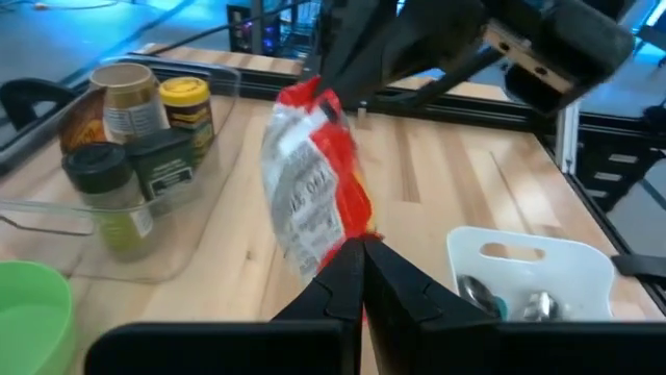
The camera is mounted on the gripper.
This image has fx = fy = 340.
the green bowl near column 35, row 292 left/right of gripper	left
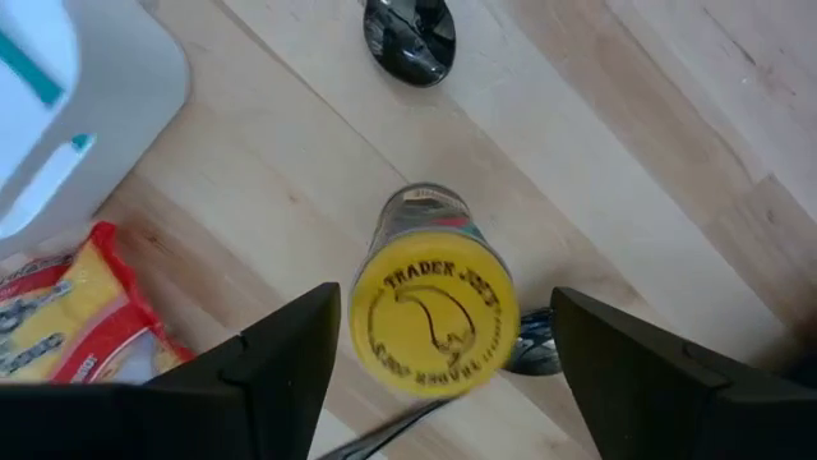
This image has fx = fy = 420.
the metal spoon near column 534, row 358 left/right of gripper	right
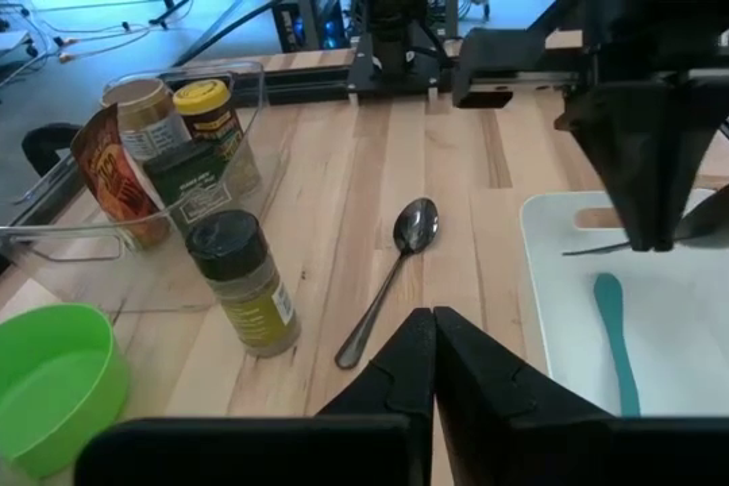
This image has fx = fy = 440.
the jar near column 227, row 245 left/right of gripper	left
